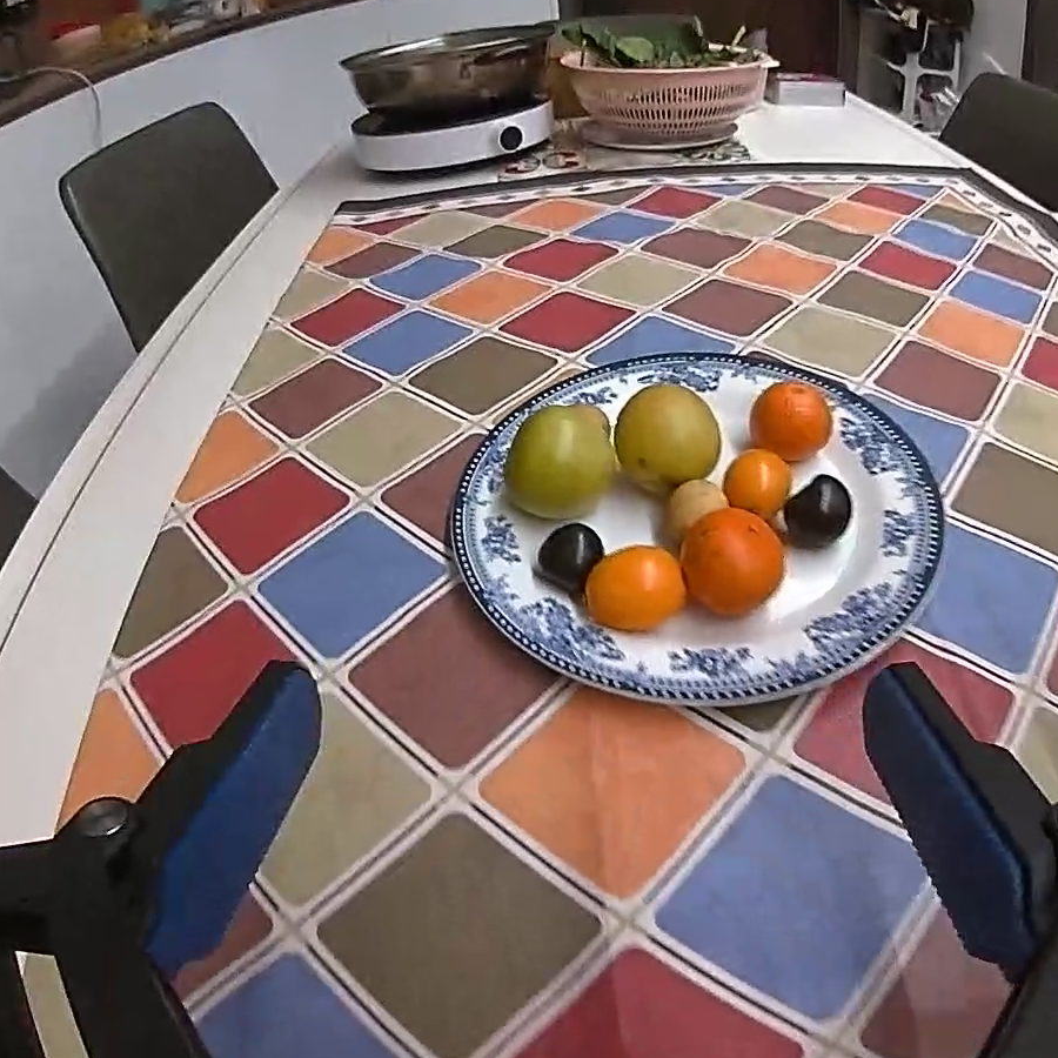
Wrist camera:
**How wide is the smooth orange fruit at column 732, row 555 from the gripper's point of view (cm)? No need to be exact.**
4

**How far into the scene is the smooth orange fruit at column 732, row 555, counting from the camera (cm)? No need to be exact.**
26

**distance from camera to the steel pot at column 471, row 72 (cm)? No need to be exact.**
70

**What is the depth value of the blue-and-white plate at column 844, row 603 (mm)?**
270

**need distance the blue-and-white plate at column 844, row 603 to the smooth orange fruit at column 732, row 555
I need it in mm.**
52

